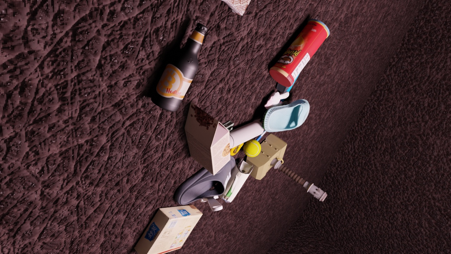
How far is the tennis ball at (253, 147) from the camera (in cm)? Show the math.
Edge pixels: (242, 148), (261, 148)
Real span ≈ 6.8 cm
Apparent span = 261 − 242 = 19 px
Focal length ≈ 320 px
Depth = focal length × real span ÷ apparent span = 320 × 6.8 ÷ 19 = 114.5 cm
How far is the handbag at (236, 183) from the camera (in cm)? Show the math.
Edge pixels: (247, 162), (223, 200)
Real span ≈ 16.4 cm
Apparent span = √((247 − 223)² + (200 − 162)²) = 45 px
Depth = focal length × real span ÷ apparent span = 320 × 16.4 ÷ 45 = 116.6 cm
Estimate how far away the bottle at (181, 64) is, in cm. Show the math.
Edge pixels: (202, 24), (161, 108)
Real span ≈ 18.8 cm
Apparent span = √((202 − 161)² + (108 − 24)²) = 93 px
Depth = focal length × real span ÷ apparent span = 320 × 18.8 ÷ 93 = 64.7 cm
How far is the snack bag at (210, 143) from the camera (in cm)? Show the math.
Edge pixels: (191, 103), (215, 174)
Real span ≈ 19.9 cm
Apparent span = √((215 − 191)² + (174 − 103)²) = 75 px
Depth = focal length × real span ÷ apparent span = 320 × 19.9 ÷ 75 = 84.9 cm
